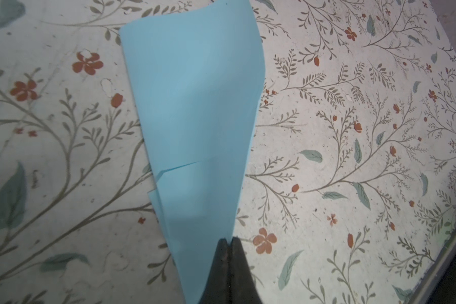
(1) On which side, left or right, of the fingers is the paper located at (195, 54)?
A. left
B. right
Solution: A
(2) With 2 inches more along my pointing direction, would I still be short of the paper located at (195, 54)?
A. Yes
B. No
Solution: A
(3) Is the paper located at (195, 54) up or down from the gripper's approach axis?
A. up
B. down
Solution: A
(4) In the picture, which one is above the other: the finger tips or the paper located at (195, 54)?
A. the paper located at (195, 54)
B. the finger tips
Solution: A
